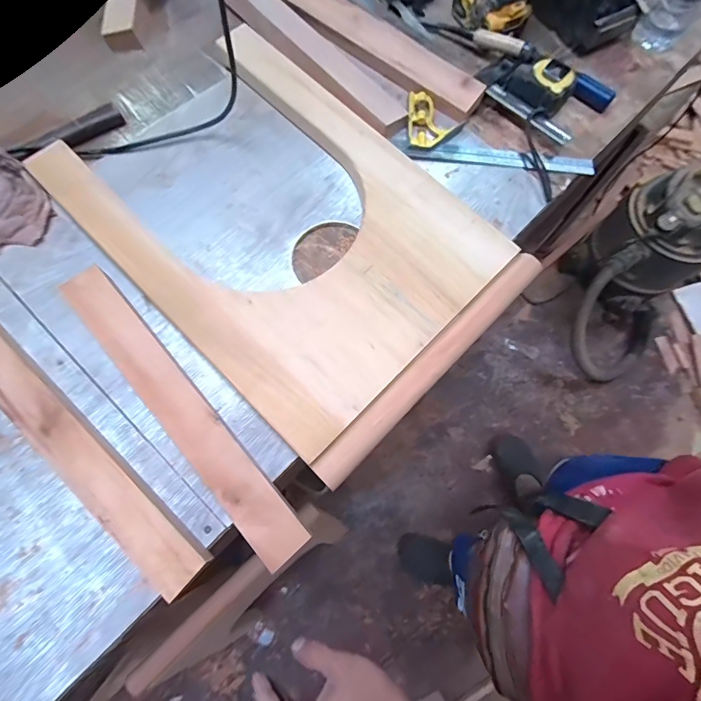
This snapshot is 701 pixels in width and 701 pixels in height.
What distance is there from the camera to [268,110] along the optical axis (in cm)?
61.1

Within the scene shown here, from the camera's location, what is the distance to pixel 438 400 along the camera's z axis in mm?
1325

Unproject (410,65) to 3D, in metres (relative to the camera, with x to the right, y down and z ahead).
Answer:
(0.090, -0.431, 0.627)

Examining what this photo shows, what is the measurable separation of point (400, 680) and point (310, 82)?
135.7cm

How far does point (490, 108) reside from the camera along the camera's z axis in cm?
64.0

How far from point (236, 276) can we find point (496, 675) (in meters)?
0.55

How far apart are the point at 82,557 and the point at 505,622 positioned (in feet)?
1.51

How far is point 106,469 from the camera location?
0.42m

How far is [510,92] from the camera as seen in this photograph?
62.5 centimetres

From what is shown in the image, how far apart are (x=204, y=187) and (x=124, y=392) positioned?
0.963 ft

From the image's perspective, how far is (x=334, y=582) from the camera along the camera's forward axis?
1.16 metres

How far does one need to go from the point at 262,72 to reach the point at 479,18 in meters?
0.37

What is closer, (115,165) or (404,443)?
(115,165)

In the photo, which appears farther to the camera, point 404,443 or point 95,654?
point 404,443

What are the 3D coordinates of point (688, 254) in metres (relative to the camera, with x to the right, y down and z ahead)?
(0.950, -0.269, 1.166)

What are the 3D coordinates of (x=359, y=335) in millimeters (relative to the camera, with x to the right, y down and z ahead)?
(10, -17, 483)

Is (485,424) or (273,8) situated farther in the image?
(485,424)

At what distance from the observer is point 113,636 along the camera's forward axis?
1.342 ft

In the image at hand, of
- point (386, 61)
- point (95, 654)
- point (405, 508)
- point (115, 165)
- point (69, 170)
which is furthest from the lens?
point (405, 508)

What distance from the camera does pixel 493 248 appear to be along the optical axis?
527 mm

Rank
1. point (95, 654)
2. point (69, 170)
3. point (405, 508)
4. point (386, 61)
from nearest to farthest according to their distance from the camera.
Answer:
point (95, 654) → point (69, 170) → point (386, 61) → point (405, 508)

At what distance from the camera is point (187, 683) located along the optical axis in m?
1.07

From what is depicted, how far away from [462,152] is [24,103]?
0.66 meters
